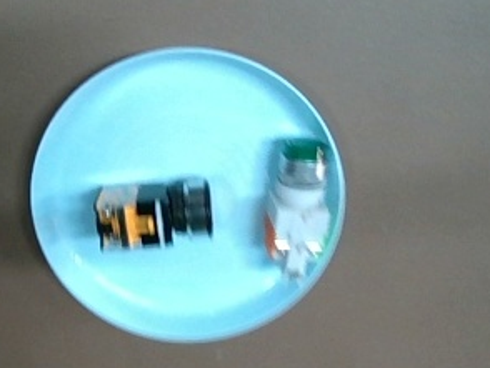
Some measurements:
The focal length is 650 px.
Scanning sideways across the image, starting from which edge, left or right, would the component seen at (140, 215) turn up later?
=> Right.
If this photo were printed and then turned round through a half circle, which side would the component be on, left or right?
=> Right.
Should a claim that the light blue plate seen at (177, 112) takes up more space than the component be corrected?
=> No.
